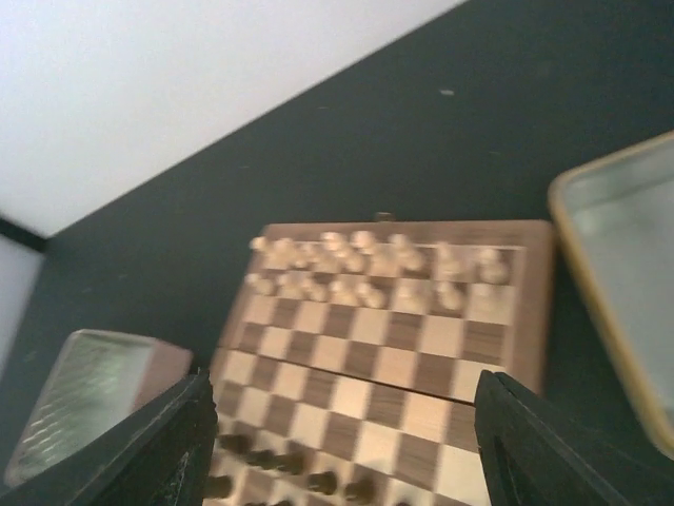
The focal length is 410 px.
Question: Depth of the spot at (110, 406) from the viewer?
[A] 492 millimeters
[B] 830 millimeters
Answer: A

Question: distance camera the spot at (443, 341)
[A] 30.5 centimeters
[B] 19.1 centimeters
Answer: A

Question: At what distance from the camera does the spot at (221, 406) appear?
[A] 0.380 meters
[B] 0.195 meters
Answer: A

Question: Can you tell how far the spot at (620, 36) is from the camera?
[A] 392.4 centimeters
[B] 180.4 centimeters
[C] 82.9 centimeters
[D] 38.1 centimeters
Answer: D

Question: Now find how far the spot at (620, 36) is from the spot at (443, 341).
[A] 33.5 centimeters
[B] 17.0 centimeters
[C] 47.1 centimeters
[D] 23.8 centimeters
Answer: A

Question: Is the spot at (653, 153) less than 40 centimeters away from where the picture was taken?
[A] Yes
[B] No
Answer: A

